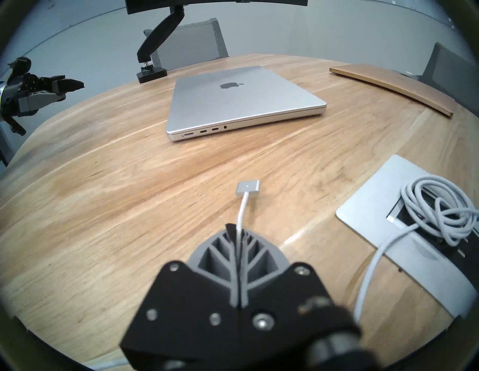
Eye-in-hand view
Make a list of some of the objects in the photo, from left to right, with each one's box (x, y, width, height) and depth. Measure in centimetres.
black monitor arm: [137, 6, 47, 77]; 51.9 cm
gray mesh chair: [151, 18, 78, 53]; 97.8 cm
silver laptop: [166, 66, 161, 75]; 27.4 cm

